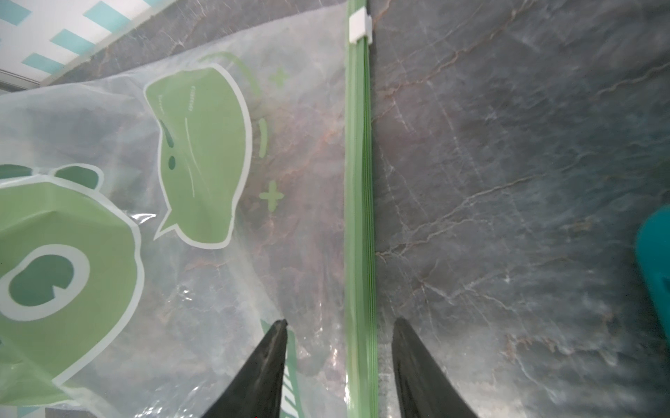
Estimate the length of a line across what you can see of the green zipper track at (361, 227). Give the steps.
Physical size: about 1.4 cm
Endpoints: (345, 228), (373, 227)
Apparent size = sqrt((373 - 345)^2 + (228 - 227)^2) = 28 px
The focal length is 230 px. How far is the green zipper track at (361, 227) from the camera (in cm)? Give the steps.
Depth = focal length * physical size / apparent size = 230 * 1.4 / 28 = 11.5 cm
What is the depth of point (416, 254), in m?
0.11
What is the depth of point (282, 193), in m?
0.14
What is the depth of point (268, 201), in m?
0.14
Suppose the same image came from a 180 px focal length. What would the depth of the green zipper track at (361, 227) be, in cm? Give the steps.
Depth = focal length * physical size / apparent size = 180 * 1.4 / 28 = 9.0 cm
